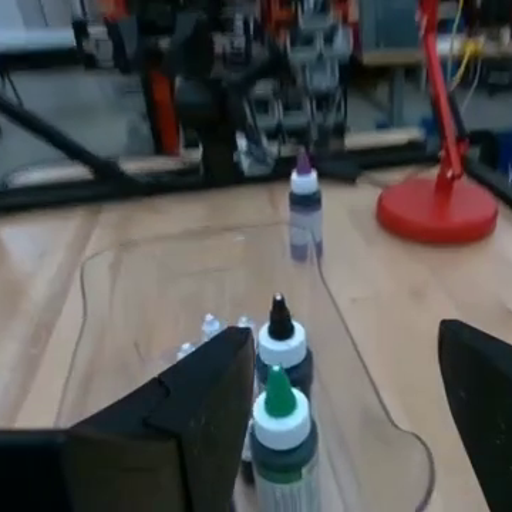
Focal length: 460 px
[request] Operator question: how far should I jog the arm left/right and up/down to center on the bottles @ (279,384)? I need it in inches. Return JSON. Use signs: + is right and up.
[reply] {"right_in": -0.9, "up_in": -3.1}
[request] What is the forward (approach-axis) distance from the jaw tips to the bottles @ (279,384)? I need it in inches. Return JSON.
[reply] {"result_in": 3.5}
